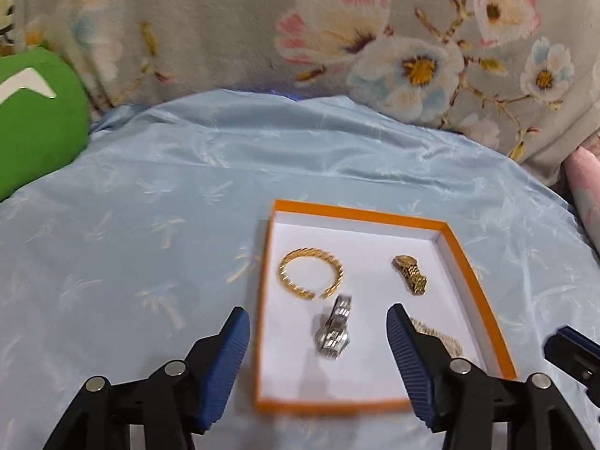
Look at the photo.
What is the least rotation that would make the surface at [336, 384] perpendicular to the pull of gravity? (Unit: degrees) 1 degree.
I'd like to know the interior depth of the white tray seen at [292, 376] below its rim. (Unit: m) 0.025 m.
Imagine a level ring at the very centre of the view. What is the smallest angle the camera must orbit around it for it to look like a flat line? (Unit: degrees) 39 degrees.
